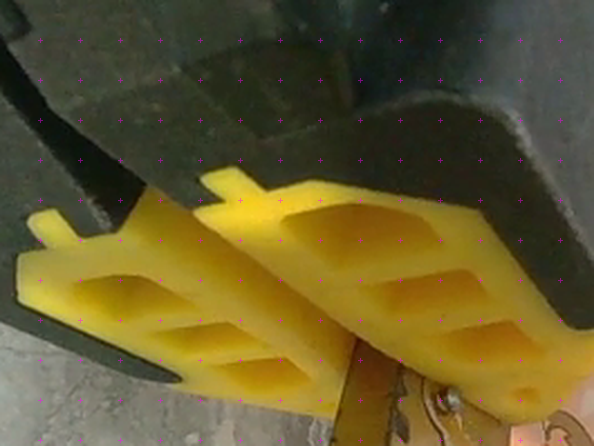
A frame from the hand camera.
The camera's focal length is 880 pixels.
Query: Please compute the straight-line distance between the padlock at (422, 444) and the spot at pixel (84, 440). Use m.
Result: The distance is about 0.086 m.
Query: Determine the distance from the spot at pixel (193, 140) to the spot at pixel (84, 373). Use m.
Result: The distance is about 0.116 m.
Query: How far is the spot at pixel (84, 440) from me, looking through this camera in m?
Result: The depth is 0.153 m.
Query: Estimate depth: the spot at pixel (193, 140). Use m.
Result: Around 0.054 m.
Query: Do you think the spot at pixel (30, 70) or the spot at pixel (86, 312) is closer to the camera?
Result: The spot at pixel (30, 70), it seems.
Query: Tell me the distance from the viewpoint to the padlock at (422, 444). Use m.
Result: Looks like 0.084 m.
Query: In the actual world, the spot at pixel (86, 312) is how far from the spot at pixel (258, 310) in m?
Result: Around 0.015 m, point to point.
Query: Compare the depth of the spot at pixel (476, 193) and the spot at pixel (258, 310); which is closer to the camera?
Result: The spot at pixel (476, 193), by the look of it.
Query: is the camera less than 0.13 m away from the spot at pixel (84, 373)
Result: no
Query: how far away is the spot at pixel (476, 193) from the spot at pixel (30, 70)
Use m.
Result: Close to 0.028 m.
